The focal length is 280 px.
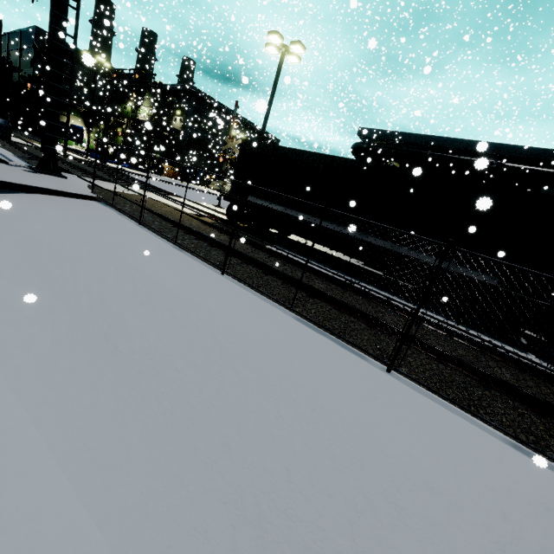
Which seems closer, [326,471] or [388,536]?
[388,536]

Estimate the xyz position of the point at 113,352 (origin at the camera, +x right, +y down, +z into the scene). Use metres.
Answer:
(-2.05, 0.95, 3.48)

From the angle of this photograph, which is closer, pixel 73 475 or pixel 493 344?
pixel 73 475

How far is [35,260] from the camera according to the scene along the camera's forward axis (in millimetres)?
5176

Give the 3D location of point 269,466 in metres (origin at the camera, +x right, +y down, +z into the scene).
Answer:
(-0.07, 1.74, 2.54)

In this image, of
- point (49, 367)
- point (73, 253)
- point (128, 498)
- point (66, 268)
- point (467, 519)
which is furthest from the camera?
point (73, 253)

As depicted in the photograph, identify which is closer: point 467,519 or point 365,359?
point 467,519

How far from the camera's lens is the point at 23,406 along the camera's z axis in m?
2.48

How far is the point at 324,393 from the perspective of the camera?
340 cm

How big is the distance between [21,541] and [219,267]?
5562 mm

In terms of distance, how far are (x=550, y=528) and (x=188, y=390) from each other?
372 centimetres

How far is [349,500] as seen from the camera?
7.73 feet

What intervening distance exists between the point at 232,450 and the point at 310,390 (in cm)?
116

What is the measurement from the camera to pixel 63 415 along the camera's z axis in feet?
8.30

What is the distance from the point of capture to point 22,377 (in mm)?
2768

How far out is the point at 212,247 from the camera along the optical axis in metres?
8.29

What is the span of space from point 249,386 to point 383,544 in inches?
69.5

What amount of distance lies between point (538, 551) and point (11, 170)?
51.7 ft

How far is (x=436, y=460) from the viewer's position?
292 centimetres

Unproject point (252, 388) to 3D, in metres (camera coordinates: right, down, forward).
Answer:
(-0.29, 1.29, 3.21)

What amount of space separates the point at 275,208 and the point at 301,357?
908 cm

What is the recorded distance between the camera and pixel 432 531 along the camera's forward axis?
2227mm

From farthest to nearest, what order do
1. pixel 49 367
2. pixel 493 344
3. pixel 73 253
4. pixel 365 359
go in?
1. pixel 73 253
2. pixel 365 359
3. pixel 493 344
4. pixel 49 367
